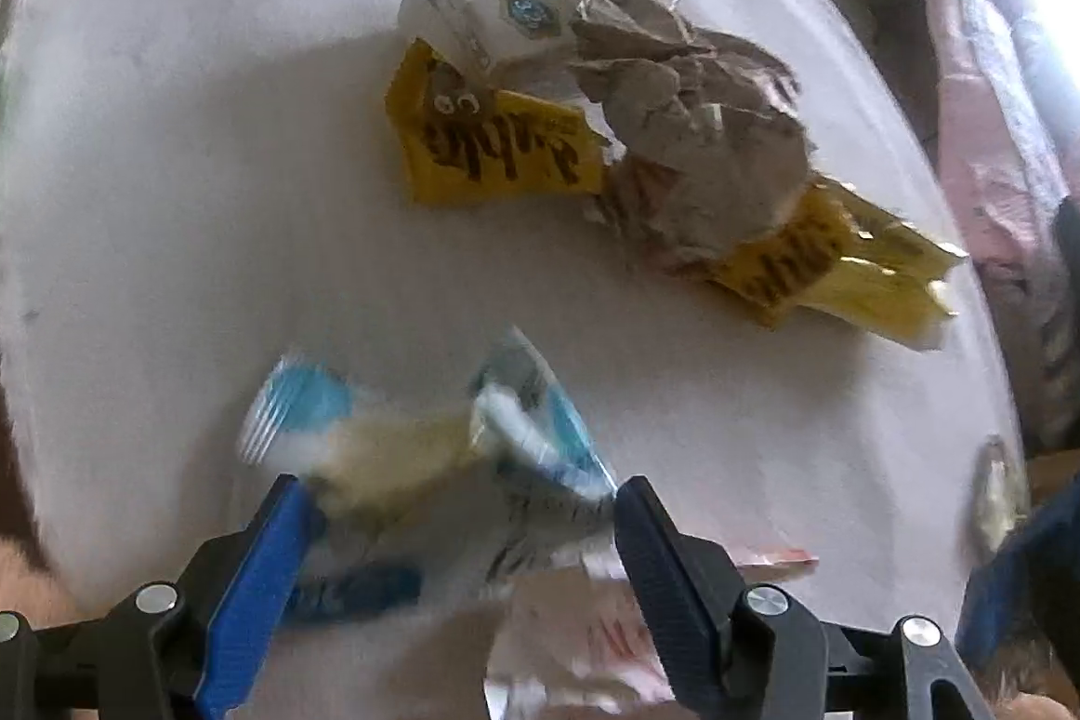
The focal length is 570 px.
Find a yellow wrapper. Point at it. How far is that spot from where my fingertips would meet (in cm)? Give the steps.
Where the fingertips would meet: pixel (463, 493), depth ≈ 13.1 cm
Yellow wrapper: pixel (469, 144), depth ≈ 15.2 cm
Ahead = object depth − fingertip depth = 15.2 − 13.1 = 2.1 cm
Right of the fingertips ≈ 0.2 cm
Down from the fingertips ≈ -9.0 cm
Distance = √(ahead² + right² + down²) = √(2.1² + 0.2² + (-9.0)²) = 9.2 cm
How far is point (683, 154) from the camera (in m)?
0.137
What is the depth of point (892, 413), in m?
0.214
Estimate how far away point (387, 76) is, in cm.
16.8
